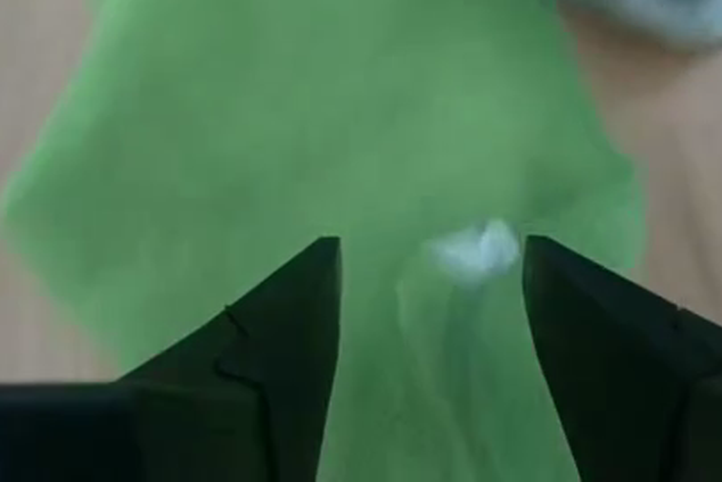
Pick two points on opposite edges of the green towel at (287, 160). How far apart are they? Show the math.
Real size: about 17.1 cm
Endpoints: (25, 160), (630, 160)
Size in pixels = 630 - 25 = 605 px
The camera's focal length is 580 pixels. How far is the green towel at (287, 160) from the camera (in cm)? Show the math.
Distance from the camera = focal length * real size / size in pixels = 580 * 17.1 / 605 = 16.4 cm
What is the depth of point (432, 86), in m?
0.169
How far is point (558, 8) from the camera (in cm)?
18.5
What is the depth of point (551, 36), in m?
0.179
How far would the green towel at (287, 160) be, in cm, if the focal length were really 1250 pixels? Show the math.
Distance from the camera = focal length * real size / size in pixels = 1250 * 17.1 / 605 = 35.3 cm
